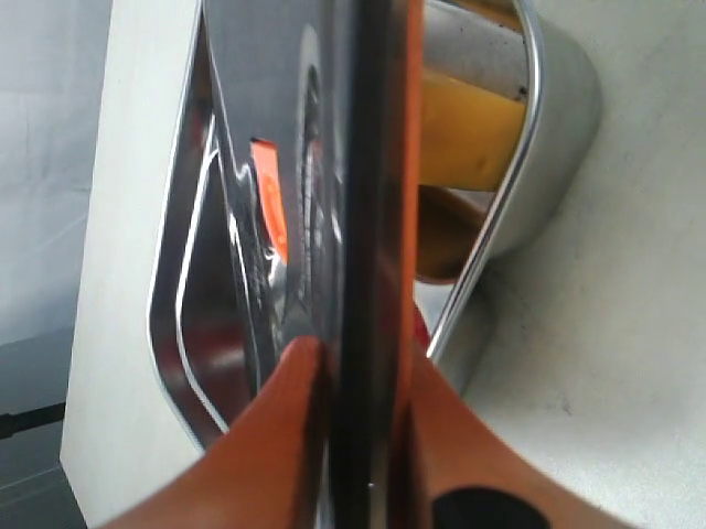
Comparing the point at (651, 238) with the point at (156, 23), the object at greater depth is the point at (156, 23).
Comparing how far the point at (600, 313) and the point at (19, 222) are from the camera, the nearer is the point at (600, 313).
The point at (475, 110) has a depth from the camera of 16.3 centimeters.
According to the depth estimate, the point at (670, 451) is 15.4 centimeters from the camera.
